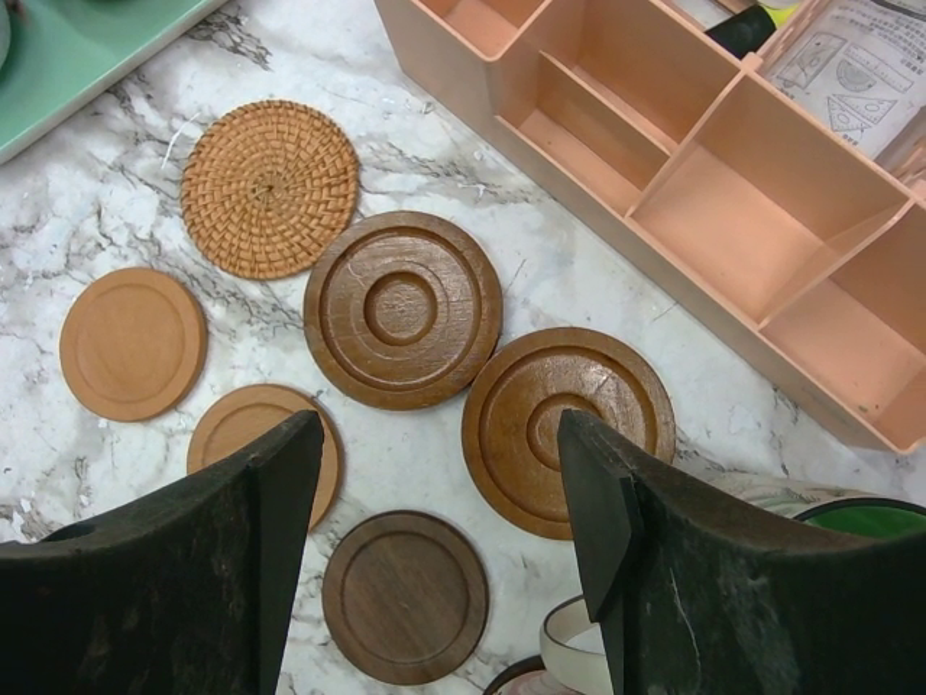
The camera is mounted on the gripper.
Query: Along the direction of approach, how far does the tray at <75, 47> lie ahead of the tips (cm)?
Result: 29.2 centimeters from the fingertips.
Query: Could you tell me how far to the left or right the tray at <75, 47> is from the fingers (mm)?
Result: Roughly 232 millimeters to the left for the tray at <75, 47>.
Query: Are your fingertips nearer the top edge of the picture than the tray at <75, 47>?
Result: No.
